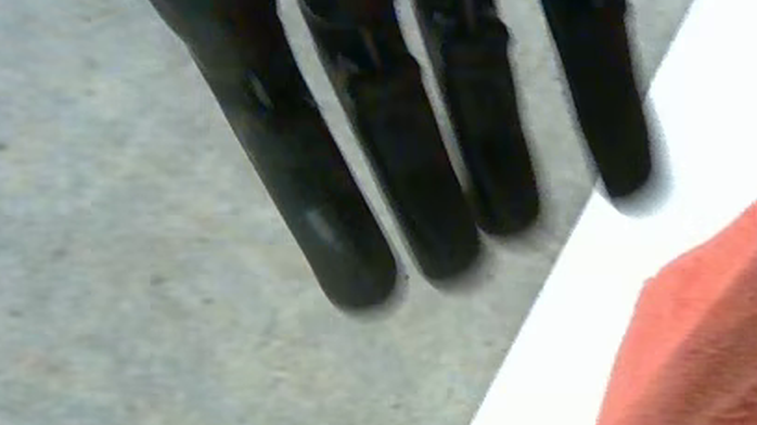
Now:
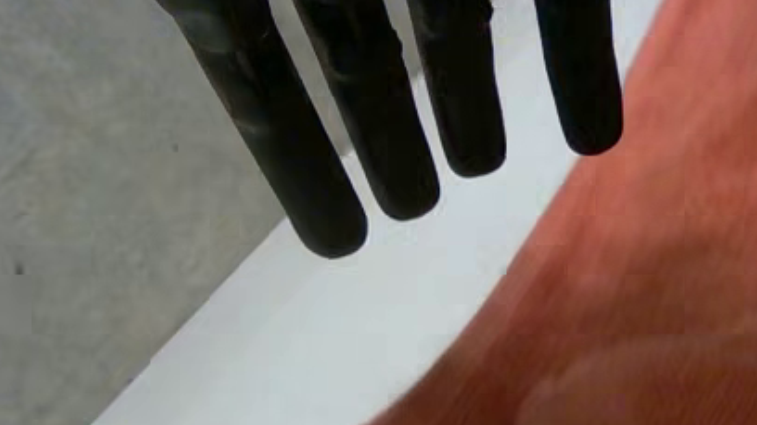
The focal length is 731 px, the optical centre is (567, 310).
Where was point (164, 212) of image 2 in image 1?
[407, 346]
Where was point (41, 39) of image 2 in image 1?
[264, 199]
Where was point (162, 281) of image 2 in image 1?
[420, 421]
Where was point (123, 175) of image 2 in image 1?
[361, 316]
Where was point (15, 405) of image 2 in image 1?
out of view
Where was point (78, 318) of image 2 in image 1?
out of view
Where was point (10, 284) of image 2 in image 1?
out of view
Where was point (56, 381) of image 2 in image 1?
out of view
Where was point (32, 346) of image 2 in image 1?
out of view
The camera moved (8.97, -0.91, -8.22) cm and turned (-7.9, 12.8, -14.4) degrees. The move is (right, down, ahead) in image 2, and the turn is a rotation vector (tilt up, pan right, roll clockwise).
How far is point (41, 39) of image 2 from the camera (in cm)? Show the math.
In image 1: (264, 199)
Lens distortion: small
With the camera's turn undone = (264, 199) rotated by (7.9, -12.8, 14.4) degrees = (92, -37)
Disparity in y = -37 - 39 = -76 px
Pixels from centre = -37 - 310 = -347 px
Depth = (focal length * move down - pixels from centre * move ahead) / disparity = (731 * (-0.91) - (-347) * (-8.22)) / (-76) = (-665.21 - 2852.34) / (-76) = -3517.55 / (-76) = 46.3 cm
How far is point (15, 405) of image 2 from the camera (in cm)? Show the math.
In image 1: out of view, so can't triangulate
Depth by eye ~ 48.7 cm
